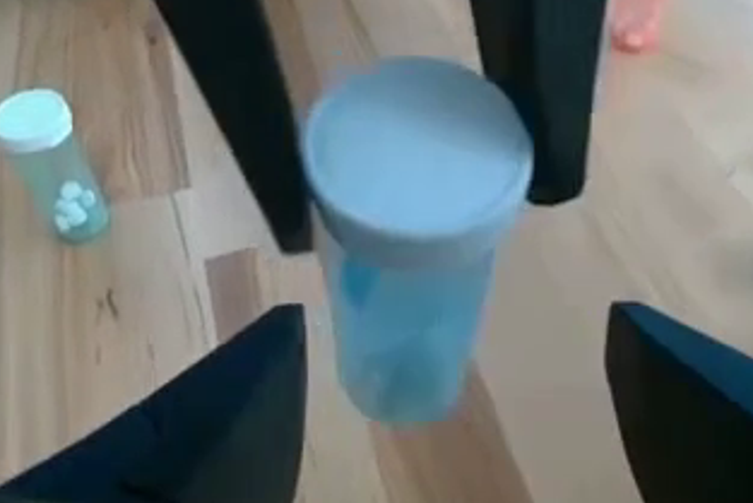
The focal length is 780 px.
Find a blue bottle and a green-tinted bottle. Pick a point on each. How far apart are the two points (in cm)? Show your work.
Blue bottle: pixel (410, 237), depth: about 8.3 cm
Green-tinted bottle: pixel (44, 162), depth: about 28.2 cm
Difference across the image: about 13.1 cm
Depth difference = 28.2 - 8.3 = 19.9 cm
Straight-line distance = sqrt(difference across the image^2 + depth difference^2) = sqrt(13.1^2 + 19.9^2) = 23.8 cm
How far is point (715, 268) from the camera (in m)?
0.306
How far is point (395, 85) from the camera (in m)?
0.096
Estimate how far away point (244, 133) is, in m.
0.094
